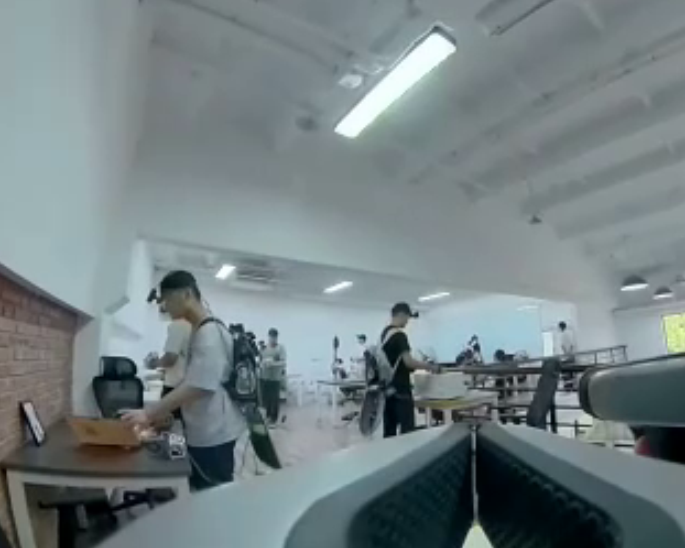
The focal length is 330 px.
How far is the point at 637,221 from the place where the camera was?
13.501ft

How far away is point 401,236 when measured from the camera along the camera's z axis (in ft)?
13.536

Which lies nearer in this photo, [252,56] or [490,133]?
[252,56]

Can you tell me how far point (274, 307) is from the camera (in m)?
6.863

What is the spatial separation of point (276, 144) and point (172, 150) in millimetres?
1000

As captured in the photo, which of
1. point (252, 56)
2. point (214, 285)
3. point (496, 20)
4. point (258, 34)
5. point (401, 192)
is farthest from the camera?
point (214, 285)

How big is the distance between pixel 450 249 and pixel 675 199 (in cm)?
388.4

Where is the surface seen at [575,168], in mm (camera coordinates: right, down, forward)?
(3140, -1534, 3722)

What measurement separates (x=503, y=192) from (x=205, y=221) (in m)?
3.937

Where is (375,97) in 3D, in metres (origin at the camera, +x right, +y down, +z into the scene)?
(0.163, -1.178, 2.114)

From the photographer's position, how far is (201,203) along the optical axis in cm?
312.1

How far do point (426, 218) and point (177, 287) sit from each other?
325.4 centimetres

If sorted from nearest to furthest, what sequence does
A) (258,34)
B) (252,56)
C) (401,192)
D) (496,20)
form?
(496,20) < (258,34) < (252,56) < (401,192)

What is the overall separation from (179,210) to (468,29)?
2.682 m

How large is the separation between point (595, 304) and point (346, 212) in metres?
4.756

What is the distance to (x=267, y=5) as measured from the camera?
1407 millimetres

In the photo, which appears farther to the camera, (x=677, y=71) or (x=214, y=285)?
(x=214, y=285)

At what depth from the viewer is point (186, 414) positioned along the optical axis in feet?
5.896

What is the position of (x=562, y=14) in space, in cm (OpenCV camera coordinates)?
(139.5, -191.2, 164.1)

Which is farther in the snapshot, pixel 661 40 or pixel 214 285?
pixel 214 285

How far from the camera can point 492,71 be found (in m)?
2.338

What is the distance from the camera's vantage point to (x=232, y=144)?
10.811 ft

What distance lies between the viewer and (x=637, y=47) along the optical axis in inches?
63.48
